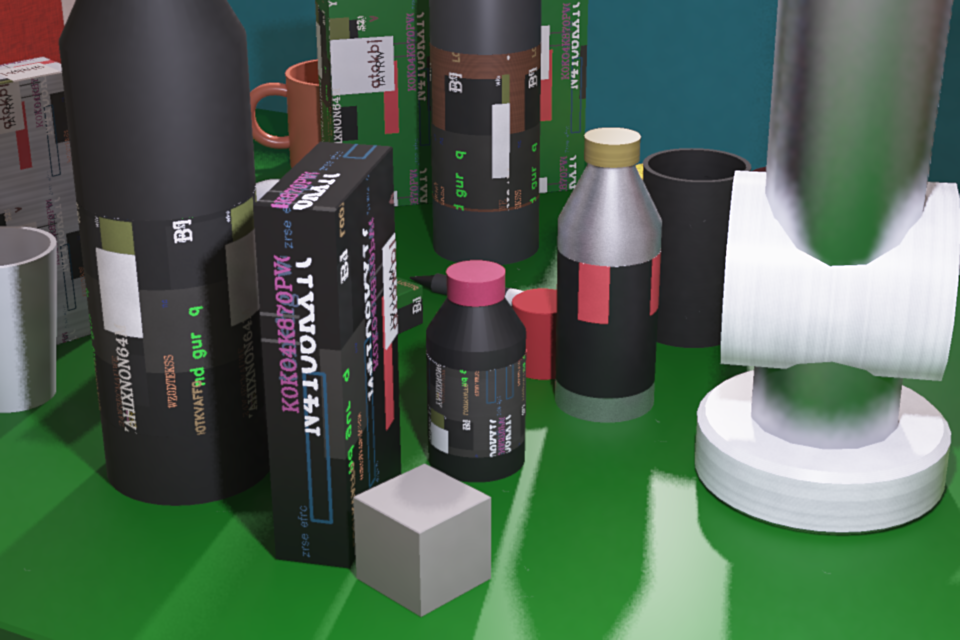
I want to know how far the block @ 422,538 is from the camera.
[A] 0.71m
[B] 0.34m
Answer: [A]
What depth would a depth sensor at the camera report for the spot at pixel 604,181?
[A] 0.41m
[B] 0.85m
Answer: [B]
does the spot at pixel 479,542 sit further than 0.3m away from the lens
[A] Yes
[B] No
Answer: [A]
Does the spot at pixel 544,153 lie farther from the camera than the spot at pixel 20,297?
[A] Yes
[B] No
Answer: [A]
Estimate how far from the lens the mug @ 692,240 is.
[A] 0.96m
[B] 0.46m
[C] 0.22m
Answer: [A]
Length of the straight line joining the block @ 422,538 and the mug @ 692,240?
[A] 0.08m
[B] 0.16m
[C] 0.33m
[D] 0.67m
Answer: [C]
